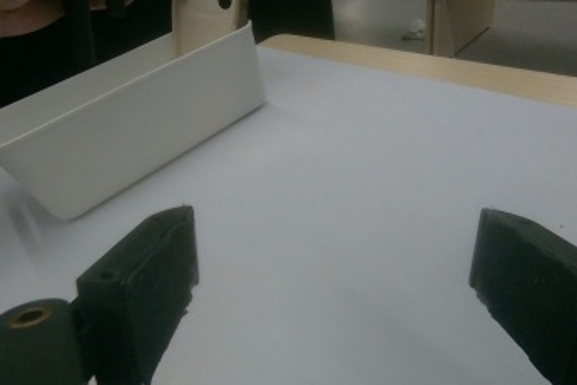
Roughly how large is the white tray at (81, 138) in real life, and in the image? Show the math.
True span ≈ 25.9 cm
Edge pixels: (13, 173), (259, 64)
Apparent span = sqrt((259 - 13)^2 + (173 - 64)^2) = 269 px
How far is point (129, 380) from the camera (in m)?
0.067
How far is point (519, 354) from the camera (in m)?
0.191
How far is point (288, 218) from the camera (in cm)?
30.0
